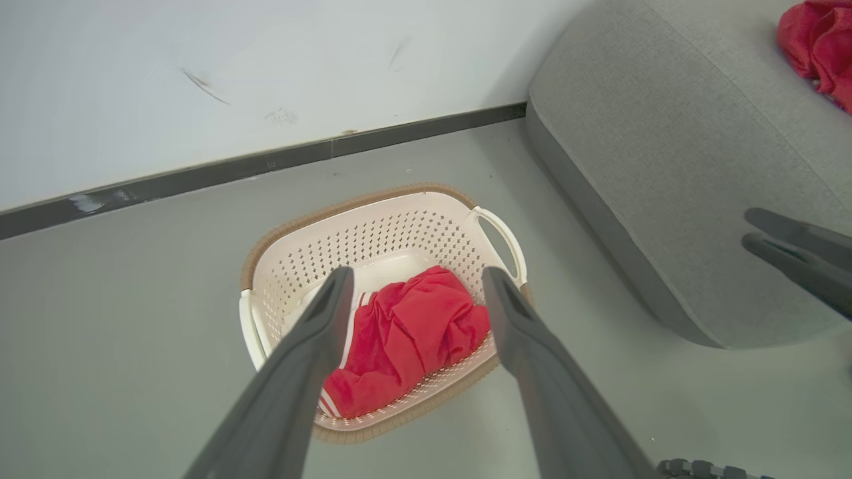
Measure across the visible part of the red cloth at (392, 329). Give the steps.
Actual size ≈ 11.8 cm
Edge pixels: (372, 296), (422, 378)
Apparent size = sqrt((422 - 372)^2 + (378 - 296)^2) = 96 px
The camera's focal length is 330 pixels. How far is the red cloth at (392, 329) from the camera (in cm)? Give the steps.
Depth = focal length * actual size / apparent size = 330 * 11.8 / 96 = 40.6 cm
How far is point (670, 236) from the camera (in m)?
0.454
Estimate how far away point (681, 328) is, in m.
0.515
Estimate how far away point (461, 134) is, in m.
0.657
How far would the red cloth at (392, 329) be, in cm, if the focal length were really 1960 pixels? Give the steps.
Depth = focal length * actual size / apparent size = 1960 * 11.8 / 96 = 240.9 cm
